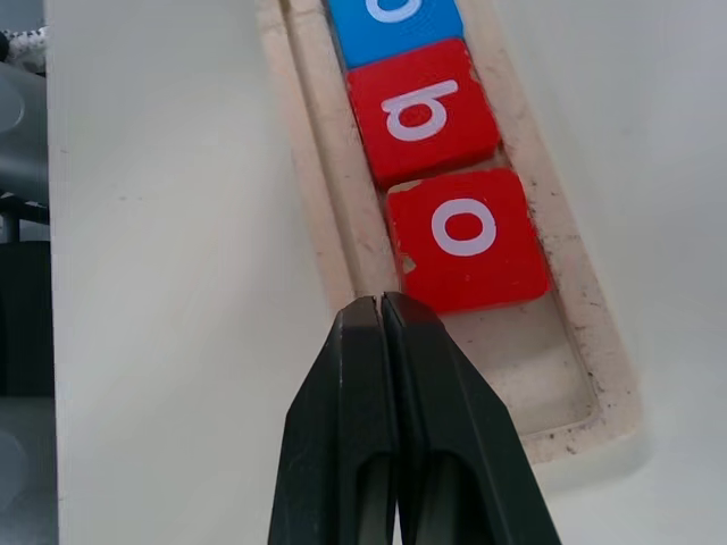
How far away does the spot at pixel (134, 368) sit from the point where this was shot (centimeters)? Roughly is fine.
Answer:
13 centimeters
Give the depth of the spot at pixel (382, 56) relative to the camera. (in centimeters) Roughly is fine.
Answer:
12 centimeters
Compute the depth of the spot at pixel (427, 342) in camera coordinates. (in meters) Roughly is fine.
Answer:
0.07 meters
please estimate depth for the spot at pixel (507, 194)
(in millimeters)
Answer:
106 millimeters
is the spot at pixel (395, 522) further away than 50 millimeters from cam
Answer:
yes
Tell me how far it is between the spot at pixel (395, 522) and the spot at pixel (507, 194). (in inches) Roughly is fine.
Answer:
3 inches
